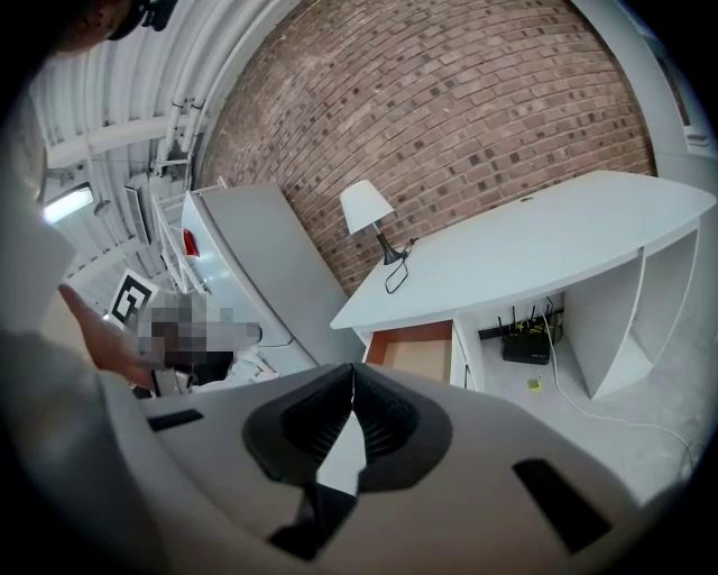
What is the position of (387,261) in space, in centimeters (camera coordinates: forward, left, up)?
(75.8, -12.9, 10.0)

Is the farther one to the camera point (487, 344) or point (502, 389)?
point (487, 344)

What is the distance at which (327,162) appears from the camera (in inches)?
32.62

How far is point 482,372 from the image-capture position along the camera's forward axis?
711 mm

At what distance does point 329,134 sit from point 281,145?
1.231 ft

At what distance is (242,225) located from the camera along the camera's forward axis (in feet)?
2.341

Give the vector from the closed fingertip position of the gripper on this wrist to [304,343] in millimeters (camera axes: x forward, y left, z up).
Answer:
(703, 269, -249)

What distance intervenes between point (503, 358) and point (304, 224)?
147.6 cm

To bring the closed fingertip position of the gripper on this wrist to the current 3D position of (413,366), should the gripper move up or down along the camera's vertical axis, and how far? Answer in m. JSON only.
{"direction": "down", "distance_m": 0.224}

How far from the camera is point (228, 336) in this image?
14.7 cm

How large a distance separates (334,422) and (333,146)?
1.075 m

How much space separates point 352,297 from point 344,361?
0.551 m

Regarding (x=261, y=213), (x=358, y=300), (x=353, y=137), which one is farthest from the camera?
(x=261, y=213)

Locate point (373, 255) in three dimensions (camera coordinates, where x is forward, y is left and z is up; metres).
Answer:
(1.022, -0.084, 0.169)

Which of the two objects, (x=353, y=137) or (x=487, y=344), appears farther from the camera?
(x=487, y=344)

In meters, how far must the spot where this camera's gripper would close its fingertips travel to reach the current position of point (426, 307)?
0.279

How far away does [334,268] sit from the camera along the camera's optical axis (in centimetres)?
120.0

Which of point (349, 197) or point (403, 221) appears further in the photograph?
point (403, 221)

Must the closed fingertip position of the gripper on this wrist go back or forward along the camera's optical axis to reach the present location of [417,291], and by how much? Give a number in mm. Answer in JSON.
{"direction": "forward", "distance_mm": 311}

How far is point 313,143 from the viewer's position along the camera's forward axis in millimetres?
791

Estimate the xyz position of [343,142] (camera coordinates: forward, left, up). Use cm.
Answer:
(73.6, 8.0, 73.8)

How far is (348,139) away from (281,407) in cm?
103.4

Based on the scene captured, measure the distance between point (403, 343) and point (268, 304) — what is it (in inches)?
23.98

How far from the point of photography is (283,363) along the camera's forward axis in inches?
36.11

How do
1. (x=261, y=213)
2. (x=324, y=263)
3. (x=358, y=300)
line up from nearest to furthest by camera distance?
(x=358, y=300), (x=261, y=213), (x=324, y=263)

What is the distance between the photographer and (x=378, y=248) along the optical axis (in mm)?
983

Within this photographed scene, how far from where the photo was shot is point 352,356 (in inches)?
41.25
